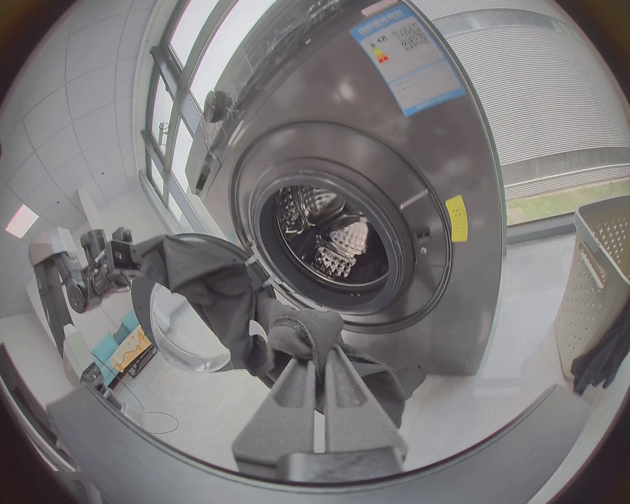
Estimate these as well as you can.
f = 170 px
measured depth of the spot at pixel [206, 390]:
70 centimetres
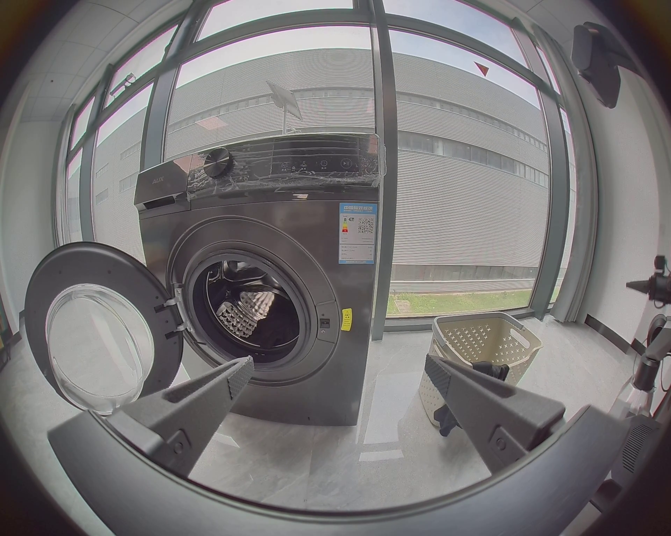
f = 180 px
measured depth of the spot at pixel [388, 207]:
79 centimetres
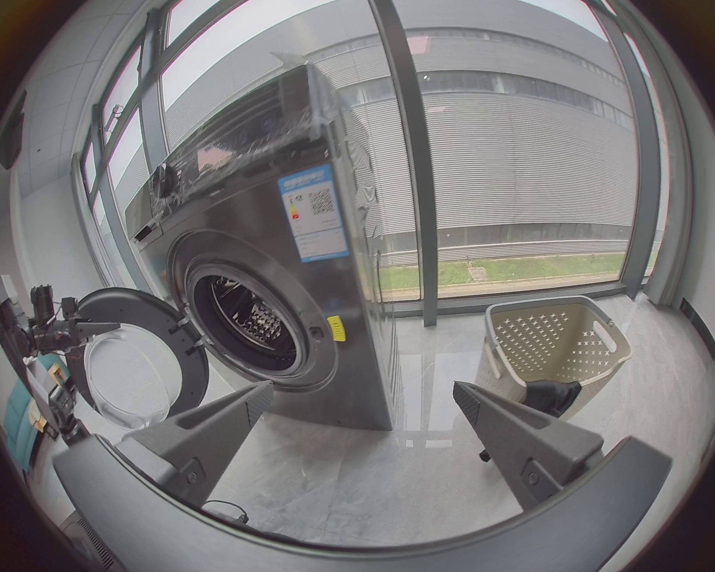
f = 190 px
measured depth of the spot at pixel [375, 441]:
51 centimetres
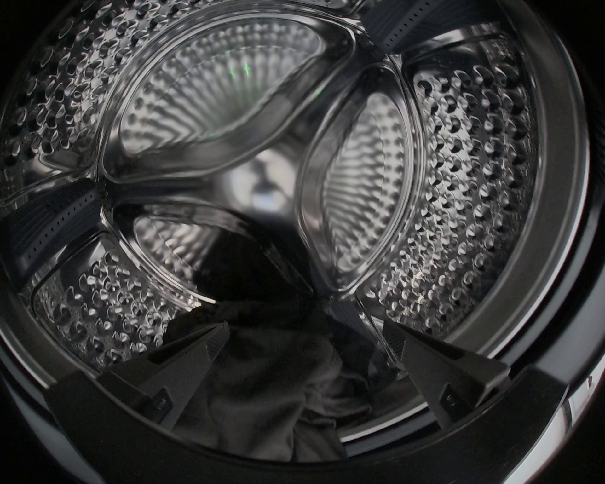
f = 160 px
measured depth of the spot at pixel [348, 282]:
30 centimetres
